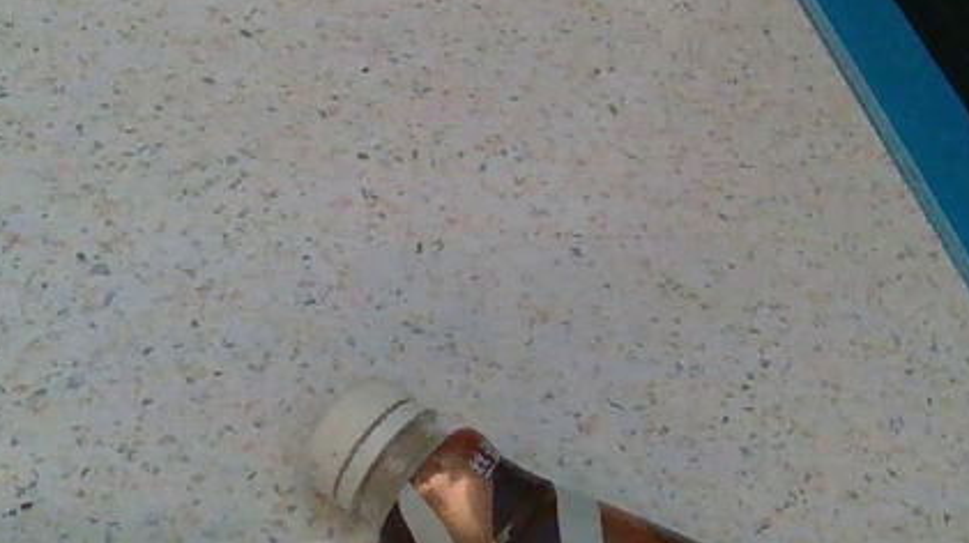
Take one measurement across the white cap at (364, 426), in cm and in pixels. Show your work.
Real size: about 3.0 cm
Opposite edges: (322, 490), (392, 385)
Size in the image = sqrt((392 - 322)^2 + (490 - 385)^2) = 126 px
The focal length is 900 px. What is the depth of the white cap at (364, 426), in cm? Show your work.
Distance from the camera = focal length * real size / size in the image = 900 * 3.0 / 126 = 21.4 cm
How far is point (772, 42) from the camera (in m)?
0.380
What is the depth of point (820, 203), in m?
0.333
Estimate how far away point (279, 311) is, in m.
0.262
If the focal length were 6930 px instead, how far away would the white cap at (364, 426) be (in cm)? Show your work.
Distance from the camera = focal length * real size / size in the image = 6930 * 3.0 / 126 = 165.0 cm
